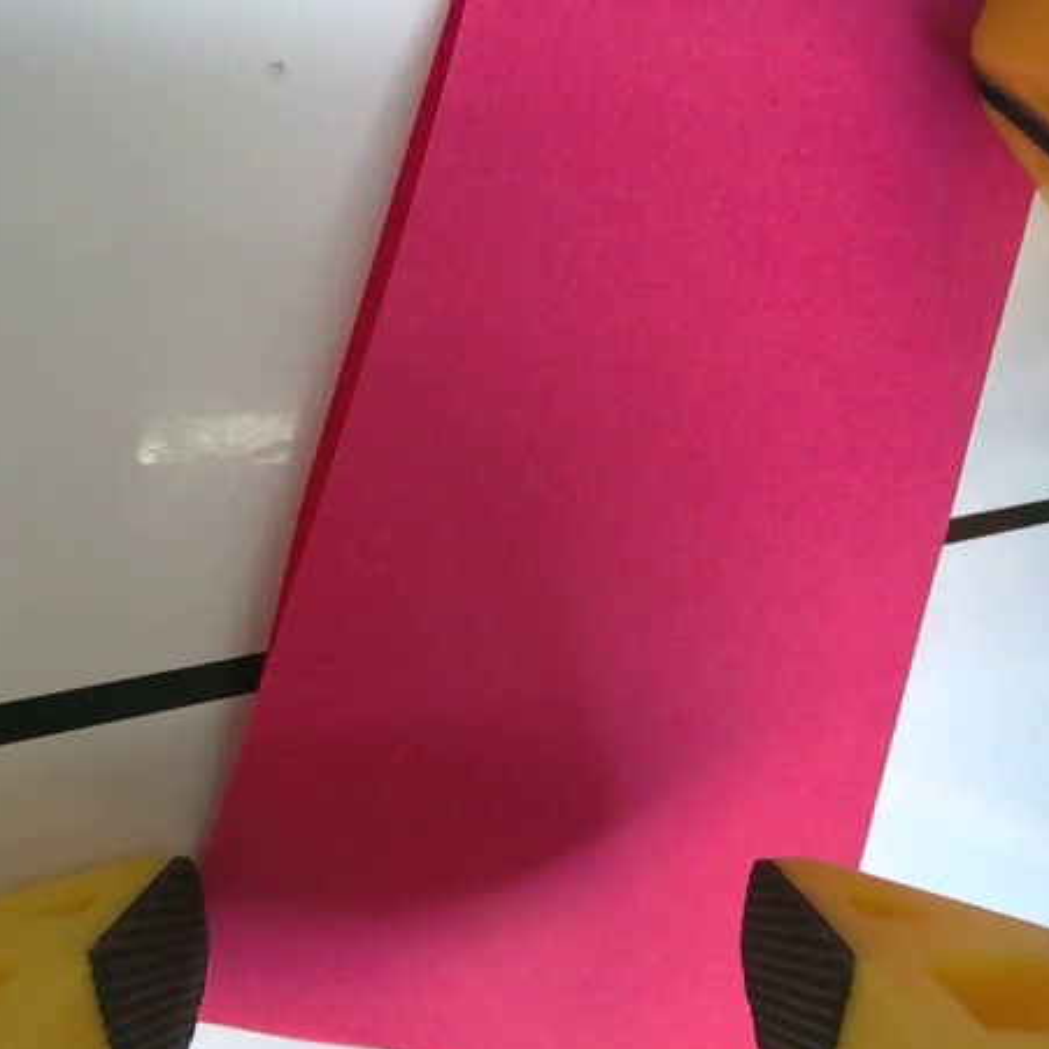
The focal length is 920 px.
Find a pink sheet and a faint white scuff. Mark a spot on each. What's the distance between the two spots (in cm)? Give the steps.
Pink sheet: pixel (608, 594), depth ≈ 11.1 cm
Faint white scuff: pixel (250, 436), depth ≈ 9.0 cm
Difference in the image plane ≈ 4.2 cm
Depth difference = 11.1 − 9.0 = 2.1 cm
Distance = √(difference in the image plane² + depth difference²) = √(4.2² + 2.1²) = 4.7 cm
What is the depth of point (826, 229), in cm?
11.8
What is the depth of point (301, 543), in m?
0.09
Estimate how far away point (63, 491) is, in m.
0.08
